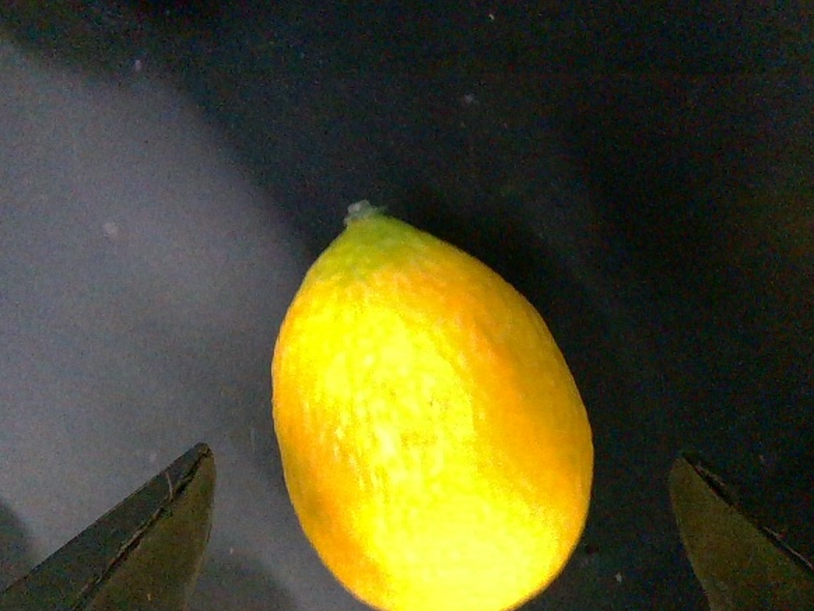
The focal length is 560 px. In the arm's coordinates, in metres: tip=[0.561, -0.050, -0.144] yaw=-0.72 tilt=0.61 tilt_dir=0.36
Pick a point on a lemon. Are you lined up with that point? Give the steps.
Lemon: pixel (431, 420)
Where the gripper would land if lowered straight down: (440, 467)
Offset right in the picture ≈ -0.005 m
Offset up in the picture ≈ 0.010 m
Picture right, in the arm's axes = (cos(yaw), sin(yaw)) = (cos(-0.72), sin(-0.72)) = (0.752, -0.659)
Picture up, in the arm's axes = (-sin(yaw), cos(yaw)) = (0.659, 0.752)
Move = offset right · picture right + offset up · picture up = -0.005 · (0.752, -0.659) + 0.010 · (0.659, 0.752) = (0.003, 0.011) m
Target = tip + move = (0.561, -0.050) + (0.003, 0.011) = (0.564, -0.039) m
Distance to move = √(0.003² + 0.011²) = 0.011 m
Lined up (within 0.02 m)? 0.011 < 0.02, so yes
